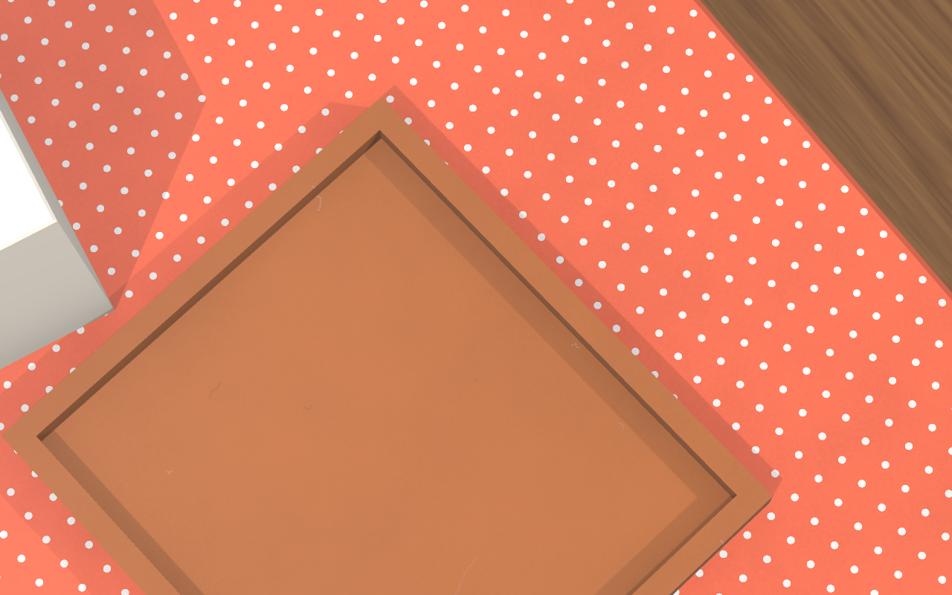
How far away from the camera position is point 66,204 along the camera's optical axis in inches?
27.69

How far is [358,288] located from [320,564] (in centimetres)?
7.4

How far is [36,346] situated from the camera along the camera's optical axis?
69.0cm

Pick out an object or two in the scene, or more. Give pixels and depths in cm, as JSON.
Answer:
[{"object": "tray", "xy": [381, 410], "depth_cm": 68.4}]

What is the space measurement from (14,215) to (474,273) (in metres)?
0.14

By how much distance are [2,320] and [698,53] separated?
20.2cm

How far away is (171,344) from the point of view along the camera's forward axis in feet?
2.26

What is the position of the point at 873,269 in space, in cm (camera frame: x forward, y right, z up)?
(69.4, 10.6, 0.7)

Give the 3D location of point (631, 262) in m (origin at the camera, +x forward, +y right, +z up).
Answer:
(0.696, 0.042, 0.009)

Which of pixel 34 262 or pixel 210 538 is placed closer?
pixel 34 262

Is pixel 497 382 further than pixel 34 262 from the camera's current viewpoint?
Yes

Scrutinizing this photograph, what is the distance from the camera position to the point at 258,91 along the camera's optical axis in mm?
710

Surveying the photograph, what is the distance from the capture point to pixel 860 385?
0.69 metres

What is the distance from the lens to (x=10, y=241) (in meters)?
0.61

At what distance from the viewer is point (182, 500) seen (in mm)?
679

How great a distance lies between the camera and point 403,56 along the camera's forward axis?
28.03 inches

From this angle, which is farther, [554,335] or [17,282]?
[554,335]

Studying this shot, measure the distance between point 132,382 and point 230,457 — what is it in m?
0.03
